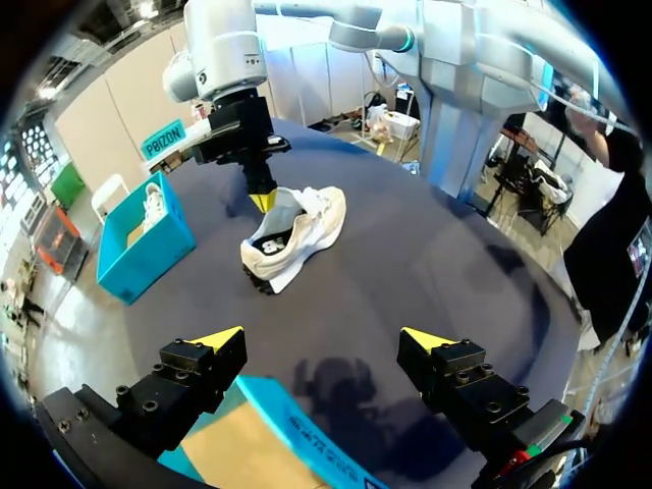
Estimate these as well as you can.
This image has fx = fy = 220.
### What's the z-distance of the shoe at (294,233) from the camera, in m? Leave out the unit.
0.379

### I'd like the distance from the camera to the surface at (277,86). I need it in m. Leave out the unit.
1.773

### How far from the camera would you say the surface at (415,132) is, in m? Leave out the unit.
2.143

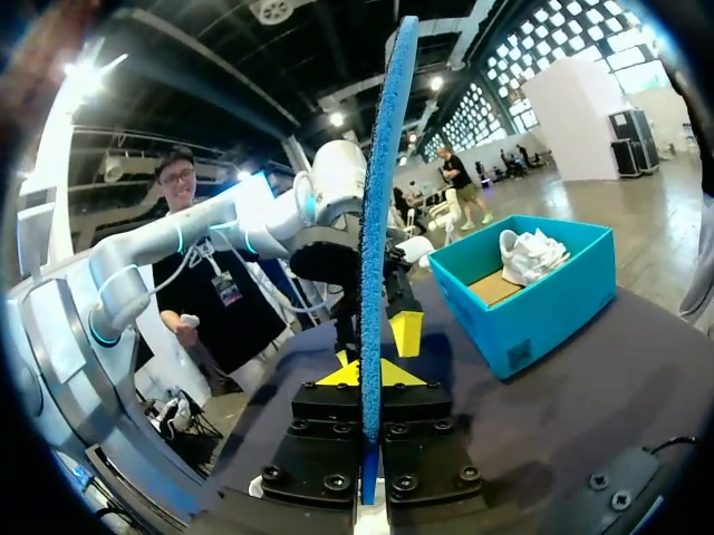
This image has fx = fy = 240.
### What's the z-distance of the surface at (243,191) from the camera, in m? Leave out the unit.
1.643

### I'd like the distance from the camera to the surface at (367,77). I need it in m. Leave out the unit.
4.335

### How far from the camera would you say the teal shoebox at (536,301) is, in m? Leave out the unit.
0.263

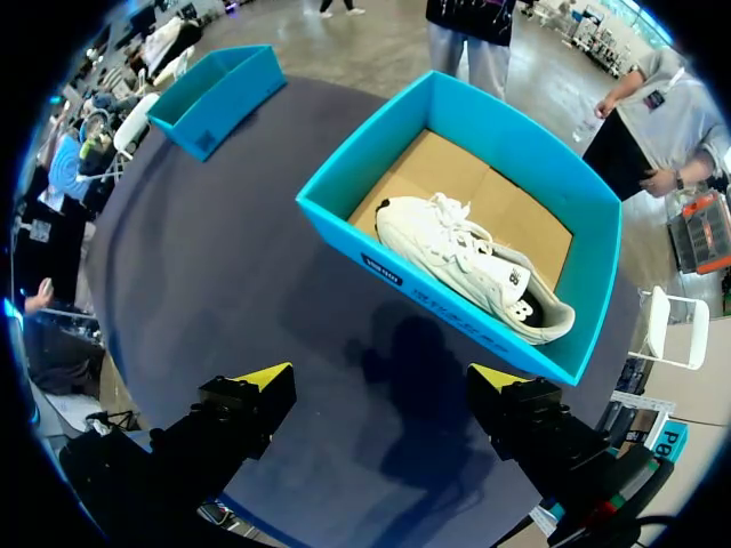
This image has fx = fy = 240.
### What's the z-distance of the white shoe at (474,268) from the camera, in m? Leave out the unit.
0.243

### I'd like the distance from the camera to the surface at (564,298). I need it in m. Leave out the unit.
0.298

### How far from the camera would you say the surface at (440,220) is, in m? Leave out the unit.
0.279

